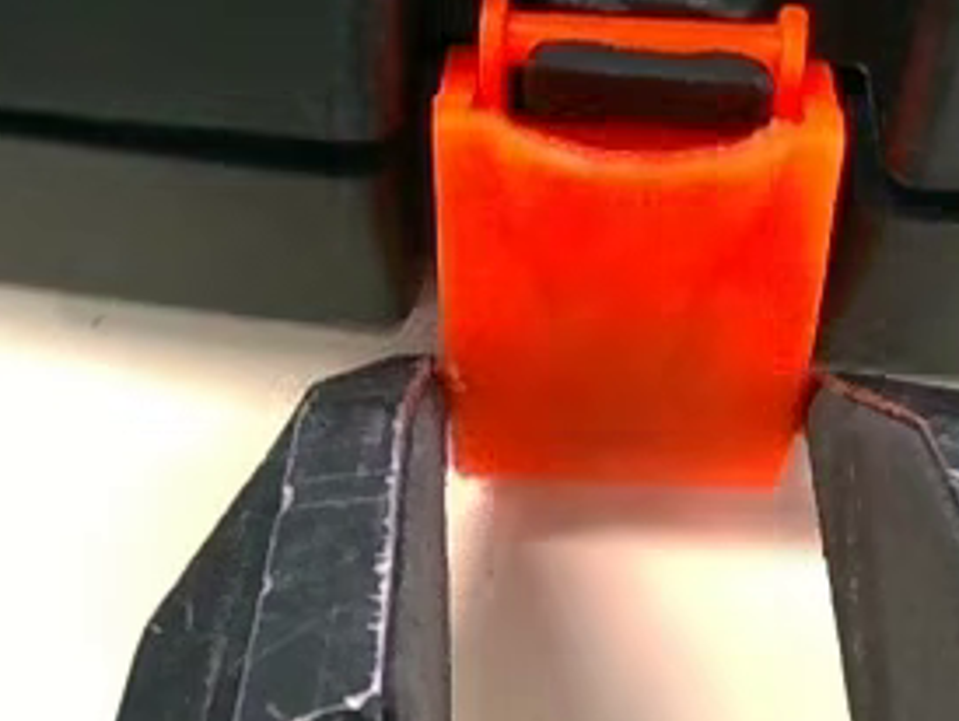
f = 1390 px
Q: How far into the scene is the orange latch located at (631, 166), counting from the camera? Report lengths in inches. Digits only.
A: 3.5
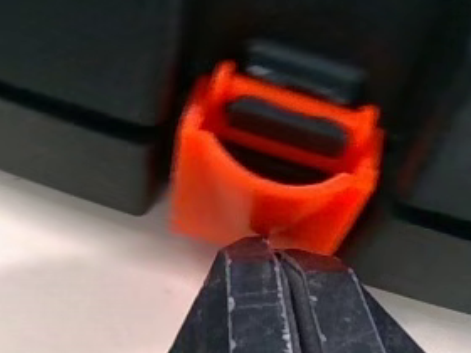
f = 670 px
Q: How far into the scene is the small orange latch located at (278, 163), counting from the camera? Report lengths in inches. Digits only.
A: 3.7
